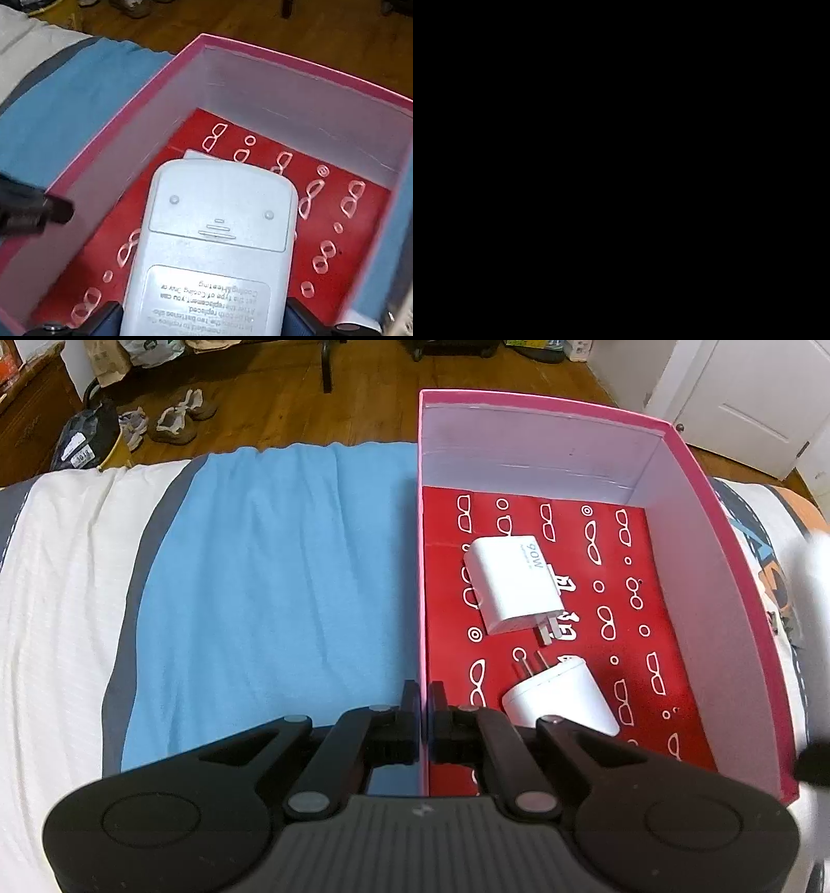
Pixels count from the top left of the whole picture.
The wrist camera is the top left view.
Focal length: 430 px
Can you measure the point at column 186, row 324 to the remote at pixel column 211, row 274? Answer in millimetres. Number only. 16
What is the depth value of the remote at pixel column 211, row 274? Answer in millimetres. Number only. 121
What's the camera's distance to the point at column 392, row 67? Answer in millimetres. Number only. 1169
Of the point at column 186, row 0 and the point at column 21, row 310, which sits deeper in the scene? point at column 186, row 0
Give the depth of the point at column 186, row 324 relative to the camera. Answer in millimetres. Number only. 115
Give the depth of the point at column 252, row 107 relative to the camera. Answer in millimetres. Number only. 402
